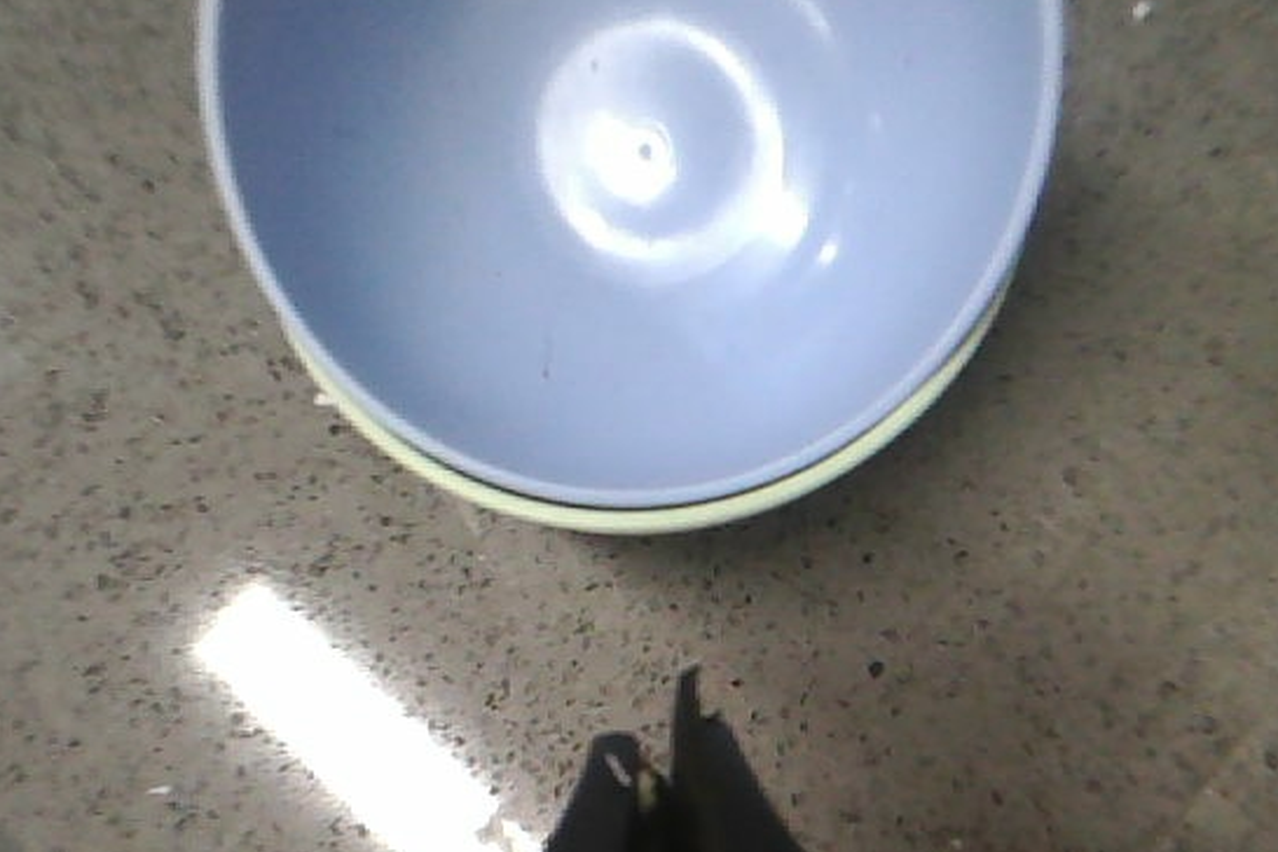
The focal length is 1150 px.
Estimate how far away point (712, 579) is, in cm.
23.9
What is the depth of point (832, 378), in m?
0.203
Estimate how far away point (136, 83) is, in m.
0.282
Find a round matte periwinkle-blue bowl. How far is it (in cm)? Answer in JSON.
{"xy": [633, 249], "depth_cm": 24.4}
